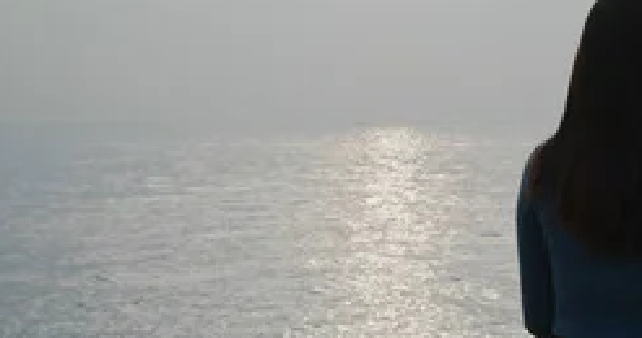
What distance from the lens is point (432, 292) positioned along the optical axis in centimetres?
5366

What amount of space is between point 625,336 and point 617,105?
2.04 feet

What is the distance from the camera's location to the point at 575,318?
378 centimetres

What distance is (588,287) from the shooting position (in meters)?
3.73

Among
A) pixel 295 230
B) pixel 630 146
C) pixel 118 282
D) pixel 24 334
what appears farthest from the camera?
pixel 295 230

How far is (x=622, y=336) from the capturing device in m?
3.71

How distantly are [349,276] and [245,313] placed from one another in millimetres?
13159

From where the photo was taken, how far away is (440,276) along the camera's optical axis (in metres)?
58.5

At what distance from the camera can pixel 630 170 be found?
11.6 ft

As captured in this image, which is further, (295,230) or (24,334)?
(295,230)

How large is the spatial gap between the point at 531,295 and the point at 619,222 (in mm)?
510

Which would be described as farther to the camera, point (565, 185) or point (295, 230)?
point (295, 230)

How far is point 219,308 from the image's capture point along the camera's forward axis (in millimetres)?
48397

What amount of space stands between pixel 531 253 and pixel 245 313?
43.9 metres

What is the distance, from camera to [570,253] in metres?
3.74

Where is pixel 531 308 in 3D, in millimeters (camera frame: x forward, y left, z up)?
(4005, -584, -386)

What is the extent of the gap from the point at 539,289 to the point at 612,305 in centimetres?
30

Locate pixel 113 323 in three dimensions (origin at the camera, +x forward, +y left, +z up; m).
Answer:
(45.62, 6.50, -4.84)

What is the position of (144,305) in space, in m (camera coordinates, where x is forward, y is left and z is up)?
(50.14, 6.07, -4.70)

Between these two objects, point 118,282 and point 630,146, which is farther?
point 118,282

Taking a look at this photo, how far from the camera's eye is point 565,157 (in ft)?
12.0

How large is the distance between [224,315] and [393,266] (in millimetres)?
16785

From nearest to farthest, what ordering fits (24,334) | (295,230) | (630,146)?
1. (630,146)
2. (24,334)
3. (295,230)
